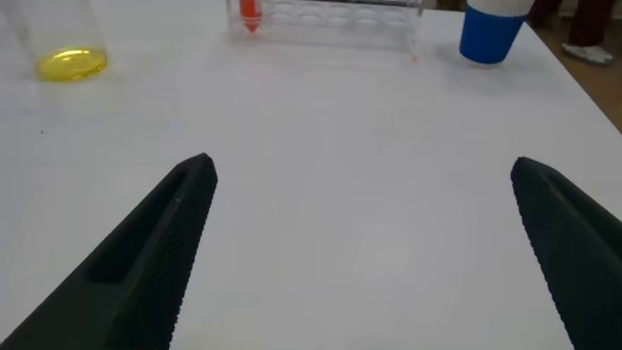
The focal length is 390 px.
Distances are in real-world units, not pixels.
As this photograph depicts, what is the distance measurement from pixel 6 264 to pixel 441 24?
58.5cm

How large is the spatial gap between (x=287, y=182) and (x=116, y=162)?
150mm

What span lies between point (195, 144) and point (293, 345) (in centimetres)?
20.9

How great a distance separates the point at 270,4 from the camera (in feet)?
1.63

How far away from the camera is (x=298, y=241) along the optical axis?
27.8cm

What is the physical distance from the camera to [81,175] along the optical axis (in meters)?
0.33

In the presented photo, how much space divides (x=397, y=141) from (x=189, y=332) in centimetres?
24.2

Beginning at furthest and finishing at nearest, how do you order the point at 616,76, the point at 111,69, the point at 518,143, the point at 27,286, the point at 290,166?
the point at 616,76
the point at 111,69
the point at 518,143
the point at 290,166
the point at 27,286

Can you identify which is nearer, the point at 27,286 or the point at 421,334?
the point at 421,334

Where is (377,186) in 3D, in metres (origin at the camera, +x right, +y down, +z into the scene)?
(0.057, 0.010, 0.321)

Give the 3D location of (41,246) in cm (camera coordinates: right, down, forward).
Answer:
(-18.5, 5.0, 27.4)

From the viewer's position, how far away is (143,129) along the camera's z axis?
0.37 meters

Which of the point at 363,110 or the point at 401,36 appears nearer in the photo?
the point at 363,110

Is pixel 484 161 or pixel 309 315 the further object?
pixel 484 161

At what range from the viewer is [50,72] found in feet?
1.40

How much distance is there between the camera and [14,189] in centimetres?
31.4

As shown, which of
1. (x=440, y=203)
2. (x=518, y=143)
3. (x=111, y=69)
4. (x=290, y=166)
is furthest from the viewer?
(x=111, y=69)

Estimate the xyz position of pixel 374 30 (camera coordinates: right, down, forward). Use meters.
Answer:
(0.083, -0.187, 0.495)

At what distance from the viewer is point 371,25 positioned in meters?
0.48

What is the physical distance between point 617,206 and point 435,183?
0.506 feet

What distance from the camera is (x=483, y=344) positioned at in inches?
8.74

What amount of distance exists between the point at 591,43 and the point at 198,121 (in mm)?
2515

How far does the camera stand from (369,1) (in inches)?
18.43
